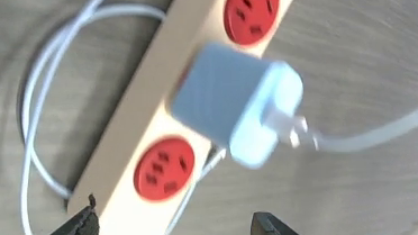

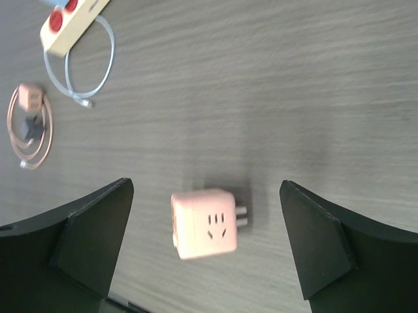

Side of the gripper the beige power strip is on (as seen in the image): left
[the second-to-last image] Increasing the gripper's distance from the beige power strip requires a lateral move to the right.
